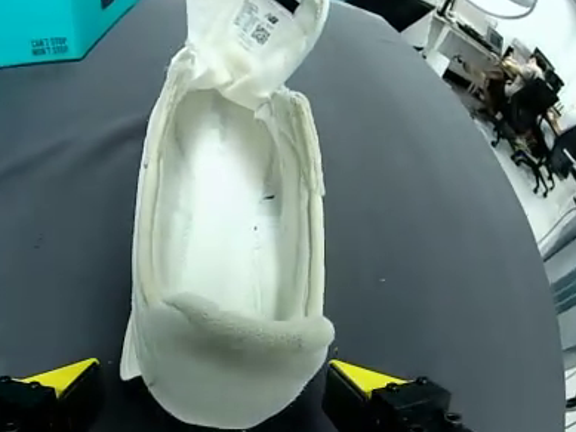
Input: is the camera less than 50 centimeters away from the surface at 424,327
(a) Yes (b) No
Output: (a)
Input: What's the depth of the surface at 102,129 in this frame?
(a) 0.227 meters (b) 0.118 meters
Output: (a)
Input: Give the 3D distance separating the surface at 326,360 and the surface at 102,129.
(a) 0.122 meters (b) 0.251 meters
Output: (b)
